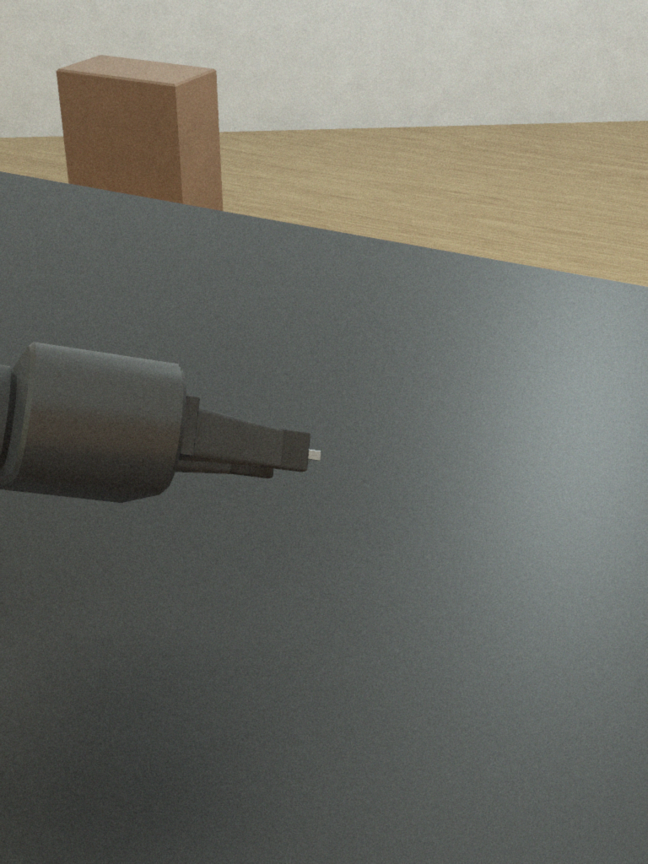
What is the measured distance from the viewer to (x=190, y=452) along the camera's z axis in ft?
1.582

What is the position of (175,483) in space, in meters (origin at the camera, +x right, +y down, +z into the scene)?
(-0.088, 0.031, 0.716)

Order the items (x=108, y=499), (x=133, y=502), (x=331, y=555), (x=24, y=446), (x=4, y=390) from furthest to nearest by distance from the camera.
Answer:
(x=133, y=502), (x=331, y=555), (x=108, y=499), (x=4, y=390), (x=24, y=446)

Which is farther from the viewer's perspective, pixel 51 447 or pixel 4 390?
pixel 4 390

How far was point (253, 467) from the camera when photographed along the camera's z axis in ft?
1.902

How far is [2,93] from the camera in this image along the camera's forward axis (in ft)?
11.915

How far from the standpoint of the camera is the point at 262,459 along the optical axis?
0.524m

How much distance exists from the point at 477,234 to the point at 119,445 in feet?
8.409

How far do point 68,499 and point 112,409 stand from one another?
0.248 meters

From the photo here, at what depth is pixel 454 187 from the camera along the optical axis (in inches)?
128.35

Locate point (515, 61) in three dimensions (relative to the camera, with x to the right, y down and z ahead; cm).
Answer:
(59.0, -114.1, 370.7)

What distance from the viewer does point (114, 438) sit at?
18.44 inches

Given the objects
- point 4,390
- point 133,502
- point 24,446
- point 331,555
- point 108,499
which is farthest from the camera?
point 133,502

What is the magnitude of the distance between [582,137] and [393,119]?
0.584 metres

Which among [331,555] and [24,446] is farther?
[331,555]

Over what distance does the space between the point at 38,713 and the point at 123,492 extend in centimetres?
12.0

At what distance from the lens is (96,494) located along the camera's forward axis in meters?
0.535

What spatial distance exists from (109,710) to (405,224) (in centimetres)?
256.8

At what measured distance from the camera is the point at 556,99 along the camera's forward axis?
148.69 inches

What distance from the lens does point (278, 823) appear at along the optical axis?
1.607 feet

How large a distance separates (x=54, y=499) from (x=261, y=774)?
25.2 centimetres

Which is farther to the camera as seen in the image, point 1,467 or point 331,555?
point 331,555

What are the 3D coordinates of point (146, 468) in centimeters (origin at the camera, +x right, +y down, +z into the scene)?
(-7.0, 1.5, 47.8)
